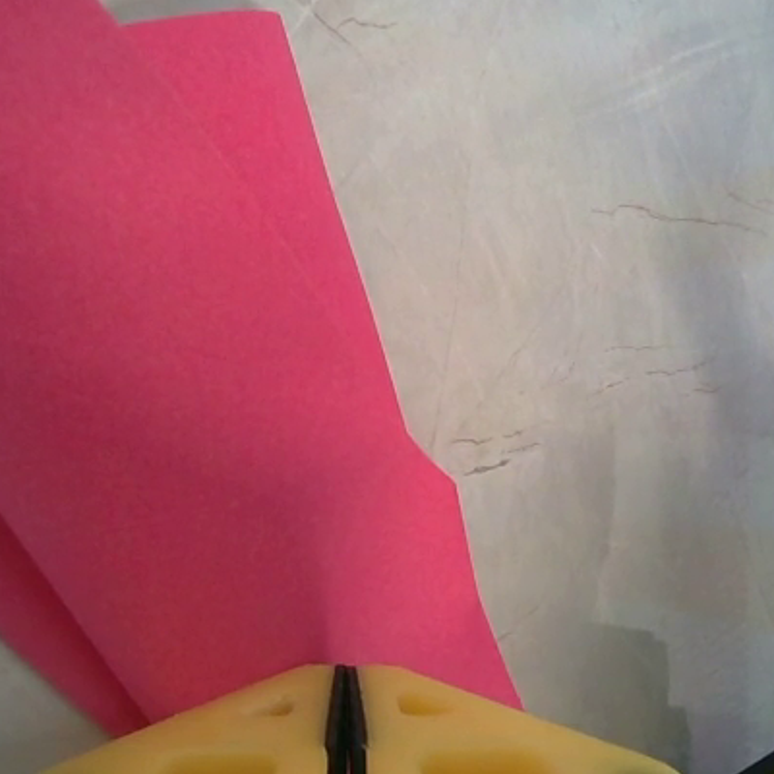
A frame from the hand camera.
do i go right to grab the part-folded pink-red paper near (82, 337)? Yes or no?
no
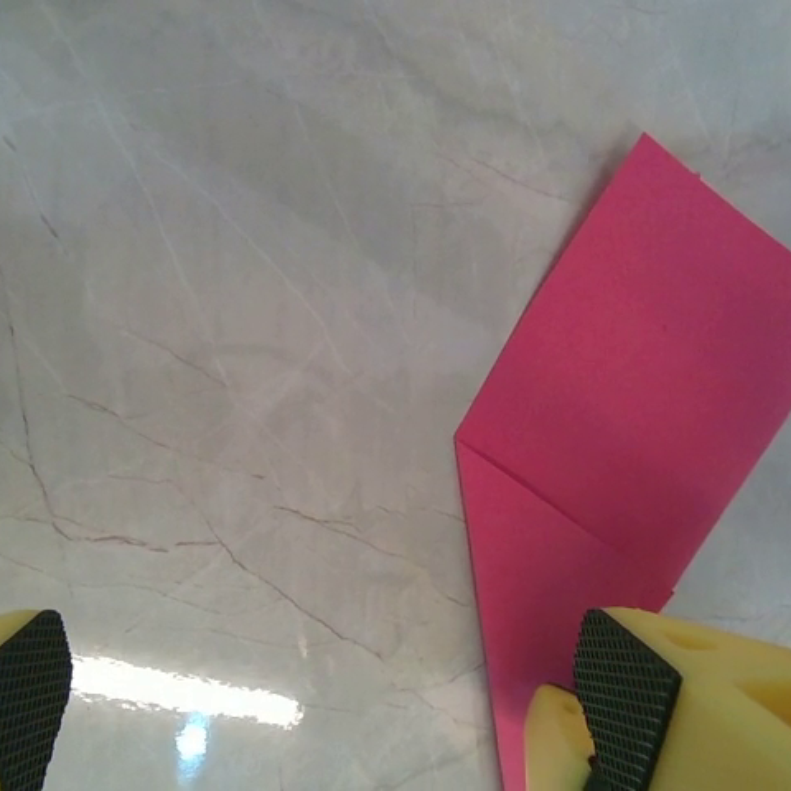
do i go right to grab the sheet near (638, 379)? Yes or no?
yes
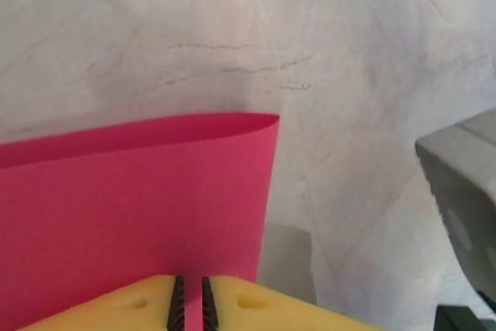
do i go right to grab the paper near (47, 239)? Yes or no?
no
